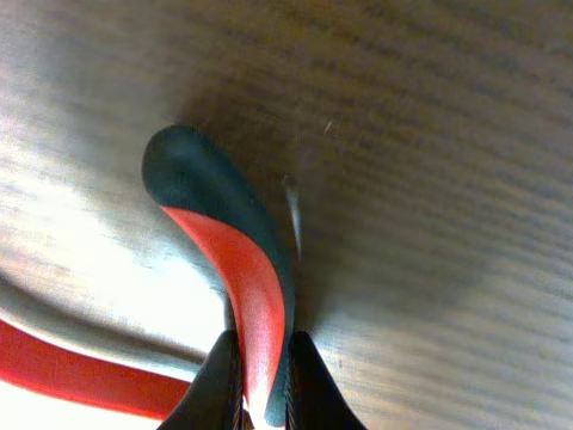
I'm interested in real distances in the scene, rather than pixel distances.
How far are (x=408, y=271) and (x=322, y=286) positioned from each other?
19mm

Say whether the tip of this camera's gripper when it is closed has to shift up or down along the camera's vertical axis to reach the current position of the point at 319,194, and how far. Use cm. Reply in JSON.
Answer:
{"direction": "up", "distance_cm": 3.8}

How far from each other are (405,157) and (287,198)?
2.2 centimetres

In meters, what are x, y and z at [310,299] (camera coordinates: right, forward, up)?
(0.006, 0.090, -0.019)

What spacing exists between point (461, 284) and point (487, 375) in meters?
0.04

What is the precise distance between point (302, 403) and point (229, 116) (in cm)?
4.8

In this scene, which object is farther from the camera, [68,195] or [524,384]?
[524,384]

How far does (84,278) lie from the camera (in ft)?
0.28

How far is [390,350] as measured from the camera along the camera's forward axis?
100 millimetres

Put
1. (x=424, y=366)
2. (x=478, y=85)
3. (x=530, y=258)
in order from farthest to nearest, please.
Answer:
(x=424, y=366) > (x=530, y=258) > (x=478, y=85)

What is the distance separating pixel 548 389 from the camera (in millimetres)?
109

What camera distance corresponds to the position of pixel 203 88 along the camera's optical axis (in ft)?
0.20

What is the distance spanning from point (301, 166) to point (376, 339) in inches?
2.06

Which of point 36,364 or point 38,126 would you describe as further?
point 36,364

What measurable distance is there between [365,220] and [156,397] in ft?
0.23

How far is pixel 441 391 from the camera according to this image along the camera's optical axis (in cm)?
11.0

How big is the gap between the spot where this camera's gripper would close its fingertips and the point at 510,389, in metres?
0.07

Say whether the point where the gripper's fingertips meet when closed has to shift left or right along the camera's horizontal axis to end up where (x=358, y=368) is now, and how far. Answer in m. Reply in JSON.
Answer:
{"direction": "right", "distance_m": 0.025}

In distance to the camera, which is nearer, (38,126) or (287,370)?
(38,126)

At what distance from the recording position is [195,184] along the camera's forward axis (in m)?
0.07

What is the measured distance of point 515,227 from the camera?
3.04 inches

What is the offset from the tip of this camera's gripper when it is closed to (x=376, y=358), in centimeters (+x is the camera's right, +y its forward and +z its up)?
(2.9, 0.7, -0.4)

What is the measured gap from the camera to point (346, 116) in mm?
65

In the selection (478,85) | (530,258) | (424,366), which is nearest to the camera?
(478,85)

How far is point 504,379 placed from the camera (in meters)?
0.11

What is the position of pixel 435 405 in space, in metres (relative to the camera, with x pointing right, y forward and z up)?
(0.043, 0.115, -0.056)

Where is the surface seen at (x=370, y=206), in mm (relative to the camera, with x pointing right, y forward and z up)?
(16, 75, 2)
